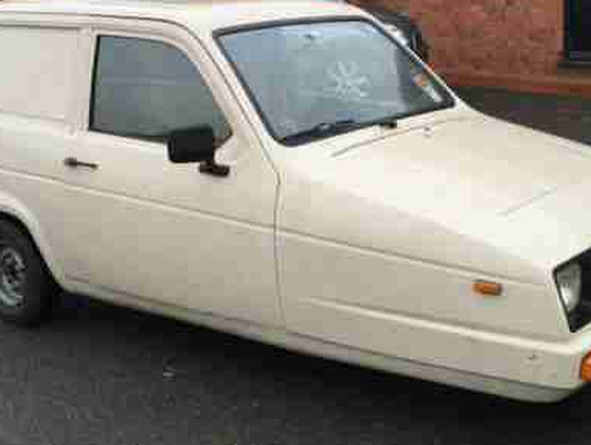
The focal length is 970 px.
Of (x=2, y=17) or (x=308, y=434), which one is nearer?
(x=308, y=434)

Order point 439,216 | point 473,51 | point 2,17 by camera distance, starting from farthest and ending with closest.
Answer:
1. point 473,51
2. point 2,17
3. point 439,216

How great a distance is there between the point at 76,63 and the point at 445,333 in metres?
2.36

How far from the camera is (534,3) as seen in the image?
1196 centimetres

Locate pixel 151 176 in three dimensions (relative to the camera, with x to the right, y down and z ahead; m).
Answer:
(-0.64, -0.21, 4.37)

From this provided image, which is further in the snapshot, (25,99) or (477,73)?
(477,73)

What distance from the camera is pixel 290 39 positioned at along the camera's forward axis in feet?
15.1

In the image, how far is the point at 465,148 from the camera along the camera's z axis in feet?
13.9

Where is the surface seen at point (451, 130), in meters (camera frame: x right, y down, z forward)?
(0.73, -0.43, 4.51)

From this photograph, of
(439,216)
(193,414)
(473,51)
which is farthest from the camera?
(473,51)

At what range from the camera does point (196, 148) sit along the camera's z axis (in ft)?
13.0

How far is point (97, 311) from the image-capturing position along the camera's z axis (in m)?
5.55

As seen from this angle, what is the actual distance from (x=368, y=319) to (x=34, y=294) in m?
2.23

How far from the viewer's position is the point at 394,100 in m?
4.68

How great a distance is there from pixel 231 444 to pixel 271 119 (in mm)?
1351

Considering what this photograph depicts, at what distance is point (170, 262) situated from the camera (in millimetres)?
4370

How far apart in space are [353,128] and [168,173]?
84cm

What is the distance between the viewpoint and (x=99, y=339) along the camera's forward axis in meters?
5.16

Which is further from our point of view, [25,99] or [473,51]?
[473,51]

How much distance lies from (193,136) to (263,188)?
36cm

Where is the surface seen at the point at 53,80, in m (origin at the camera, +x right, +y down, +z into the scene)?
(-1.20, -0.71, 4.88)

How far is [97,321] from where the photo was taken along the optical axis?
213 inches

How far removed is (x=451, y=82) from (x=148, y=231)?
9.02 metres
